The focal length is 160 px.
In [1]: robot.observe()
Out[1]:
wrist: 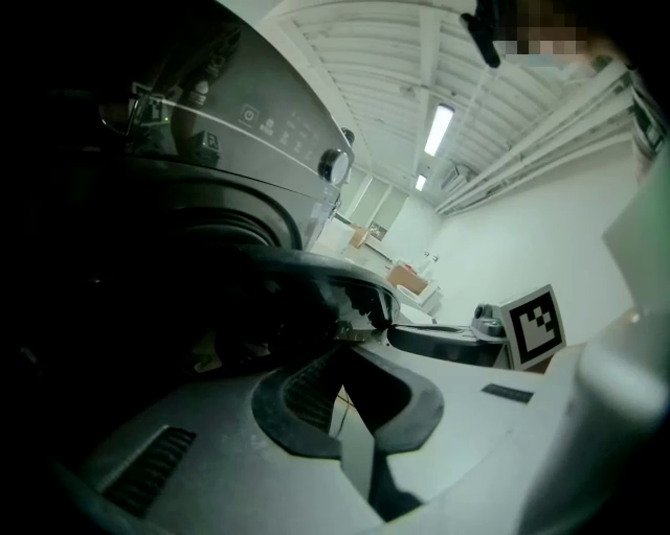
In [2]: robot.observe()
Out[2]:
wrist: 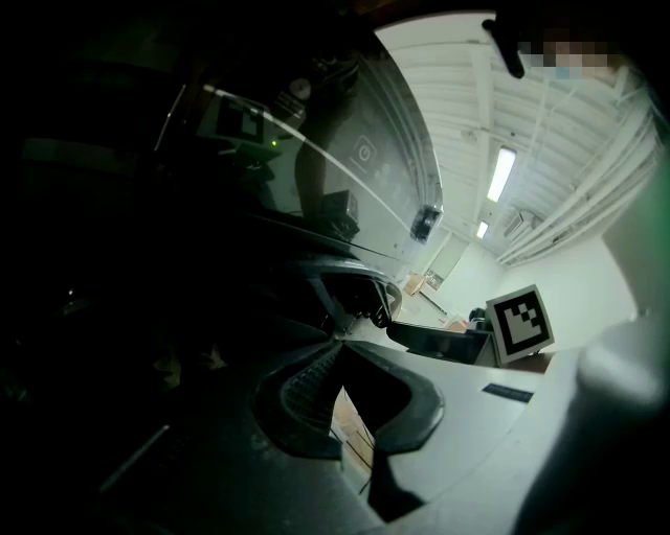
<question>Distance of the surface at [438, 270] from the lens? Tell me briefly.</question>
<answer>It's roughly 4.59 metres from the lens.</answer>
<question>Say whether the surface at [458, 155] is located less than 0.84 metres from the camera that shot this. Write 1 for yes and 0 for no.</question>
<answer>0</answer>
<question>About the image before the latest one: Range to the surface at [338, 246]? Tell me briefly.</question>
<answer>The camera is 3.43 metres from the surface at [338, 246].</answer>
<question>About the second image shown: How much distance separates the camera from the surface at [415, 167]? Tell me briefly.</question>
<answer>Roughly 0.13 metres from the viewpoint.</answer>
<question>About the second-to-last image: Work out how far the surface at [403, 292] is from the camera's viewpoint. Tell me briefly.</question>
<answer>2.16 metres or so.</answer>
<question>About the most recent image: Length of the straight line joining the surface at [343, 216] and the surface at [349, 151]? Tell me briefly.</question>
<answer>~0.04 metres</answer>
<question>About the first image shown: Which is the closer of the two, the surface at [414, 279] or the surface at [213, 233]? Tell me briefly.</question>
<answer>The surface at [213, 233], by the look of it.</answer>
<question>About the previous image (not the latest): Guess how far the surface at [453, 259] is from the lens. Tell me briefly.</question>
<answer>Somewhere near 2.53 metres.</answer>
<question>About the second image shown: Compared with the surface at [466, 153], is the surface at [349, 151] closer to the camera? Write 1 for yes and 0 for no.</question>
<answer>1</answer>
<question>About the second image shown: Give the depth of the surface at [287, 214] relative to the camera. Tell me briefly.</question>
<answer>Its depth is about 0.09 metres.</answer>
